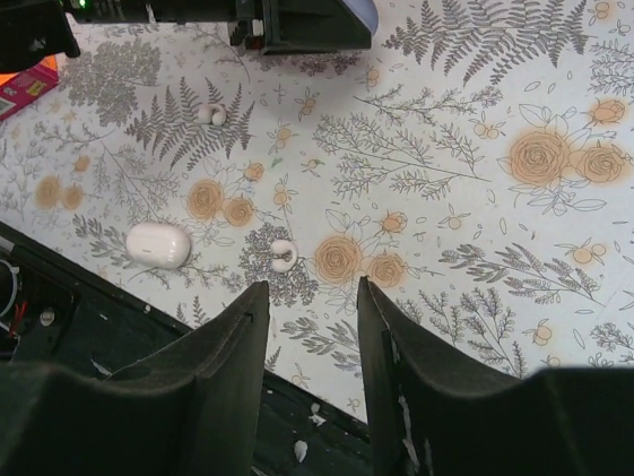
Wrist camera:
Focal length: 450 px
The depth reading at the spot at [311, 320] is 14.5 in.
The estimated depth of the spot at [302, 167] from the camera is 15.5 in.
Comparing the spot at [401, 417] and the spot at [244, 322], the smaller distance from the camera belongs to the spot at [401, 417].
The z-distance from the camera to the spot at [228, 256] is 16.0 in.
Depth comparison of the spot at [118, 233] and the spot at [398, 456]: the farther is the spot at [118, 233].
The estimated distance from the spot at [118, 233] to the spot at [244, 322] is 15.7 in.
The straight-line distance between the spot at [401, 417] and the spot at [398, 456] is 0.4 in.
